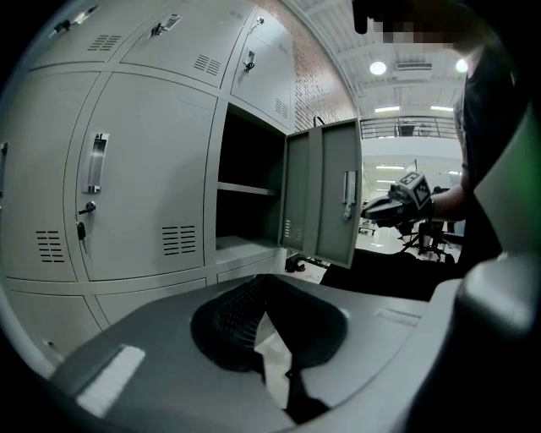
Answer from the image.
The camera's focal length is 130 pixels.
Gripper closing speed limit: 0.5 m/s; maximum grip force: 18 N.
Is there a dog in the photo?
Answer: No, there isn't.
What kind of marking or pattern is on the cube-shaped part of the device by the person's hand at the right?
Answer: It has a black-and-white blocky pattern, like a square fiducial marker.
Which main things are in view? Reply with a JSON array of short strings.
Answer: ["metal lockers", "locker handles", "person", "handheld device with a marker cube", "ceiling lights", "railing", "brick wall"]
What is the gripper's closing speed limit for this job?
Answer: 0.5 m/s
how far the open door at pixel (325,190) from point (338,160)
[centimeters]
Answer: 10 centimetres.
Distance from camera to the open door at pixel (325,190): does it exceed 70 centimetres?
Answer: No.
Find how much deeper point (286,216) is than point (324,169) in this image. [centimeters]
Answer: 10 centimetres.
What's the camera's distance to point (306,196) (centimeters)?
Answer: 40 centimetres.
